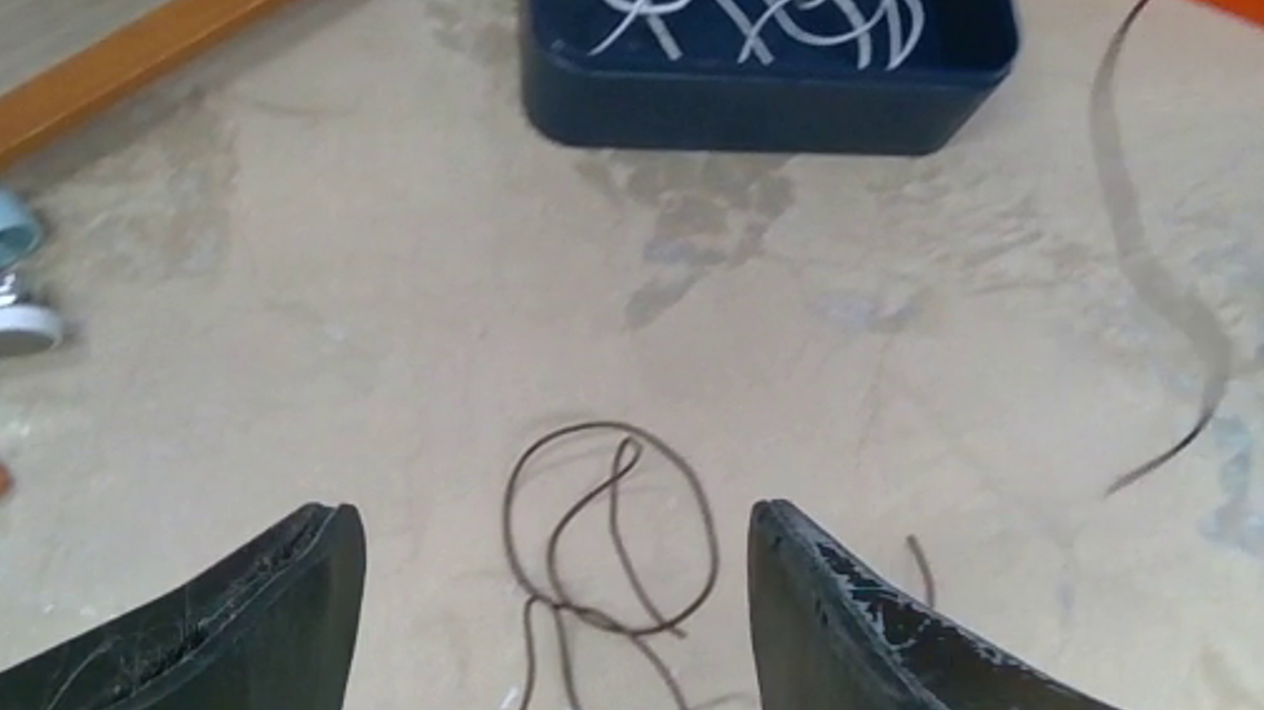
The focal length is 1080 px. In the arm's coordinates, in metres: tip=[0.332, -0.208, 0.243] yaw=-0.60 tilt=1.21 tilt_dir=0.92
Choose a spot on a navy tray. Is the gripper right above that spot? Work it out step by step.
Navy tray: pixel (758, 109)
Going straight down, the gripper lands at: (480, 668)
Gap right in the picture: about 0.093 m
Gap up in the picture: about 0.198 m
Picture right, in the arm's axes = (cos(yaw), sin(yaw)) = (cos(-0.60), sin(-0.60)) = (0.825, -0.565)
Picture up, in the arm's axes = (-sin(yaw), cos(yaw)) = (0.565, 0.825)
Move = gap right * picture right + gap up * picture up = 0.093 * (0.825, -0.565) + 0.198 * (0.565, 0.825) = (0.189, 0.111) m
Goal = tip + move = (0.332, -0.208) + (0.189, 0.111) = (0.521, -0.097) m
Length of the move = sqrt(0.189^2 + 0.111^2) = 0.219 m
Lined up (within 0.02 m)? 0.219 >= 0.02, so no
